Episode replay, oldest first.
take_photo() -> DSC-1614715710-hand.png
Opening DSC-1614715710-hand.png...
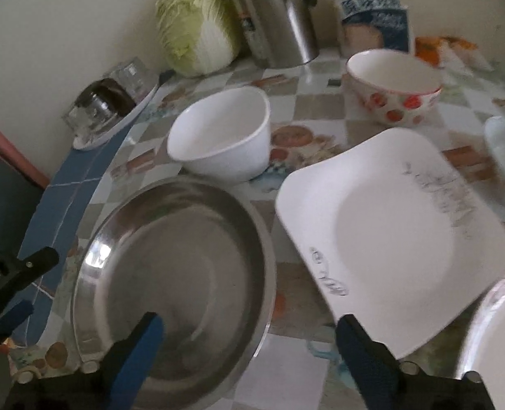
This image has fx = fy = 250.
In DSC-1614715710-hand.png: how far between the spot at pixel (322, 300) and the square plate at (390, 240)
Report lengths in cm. 7.6 centimeters.
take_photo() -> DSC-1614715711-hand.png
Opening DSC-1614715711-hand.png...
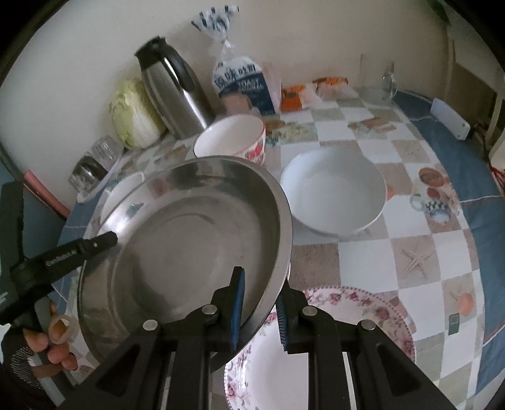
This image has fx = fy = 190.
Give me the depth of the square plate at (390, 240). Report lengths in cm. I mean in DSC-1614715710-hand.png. 18.6 centimeters.
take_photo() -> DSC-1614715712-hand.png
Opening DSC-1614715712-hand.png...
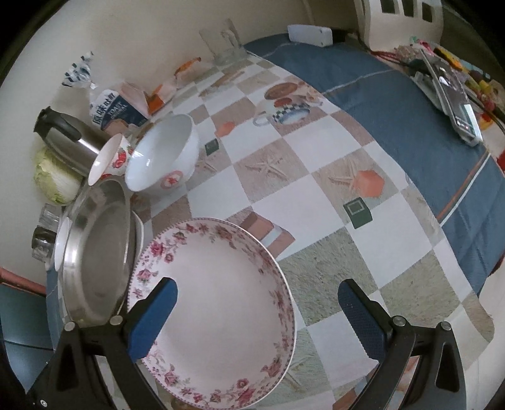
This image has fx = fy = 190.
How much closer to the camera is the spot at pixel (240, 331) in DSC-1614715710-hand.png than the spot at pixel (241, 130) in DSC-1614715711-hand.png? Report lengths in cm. 11.2 centimeters.
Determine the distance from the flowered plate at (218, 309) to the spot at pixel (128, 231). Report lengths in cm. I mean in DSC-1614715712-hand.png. 11.6 centimeters.
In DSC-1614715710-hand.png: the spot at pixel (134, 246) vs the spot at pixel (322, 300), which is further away The spot at pixel (134, 246).
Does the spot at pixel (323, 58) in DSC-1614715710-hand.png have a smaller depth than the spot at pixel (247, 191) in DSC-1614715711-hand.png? No.
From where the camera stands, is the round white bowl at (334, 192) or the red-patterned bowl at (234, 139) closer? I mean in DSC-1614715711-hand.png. The round white bowl.
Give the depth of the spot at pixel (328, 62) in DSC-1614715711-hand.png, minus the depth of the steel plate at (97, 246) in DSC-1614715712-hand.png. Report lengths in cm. 10.8 centimeters.
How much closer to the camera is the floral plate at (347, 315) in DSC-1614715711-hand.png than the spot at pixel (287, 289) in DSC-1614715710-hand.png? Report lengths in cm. 3.8 centimeters.
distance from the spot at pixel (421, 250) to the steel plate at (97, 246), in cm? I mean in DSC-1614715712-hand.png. 40.5 centimeters.
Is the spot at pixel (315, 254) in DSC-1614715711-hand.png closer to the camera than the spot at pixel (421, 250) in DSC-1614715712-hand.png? No.
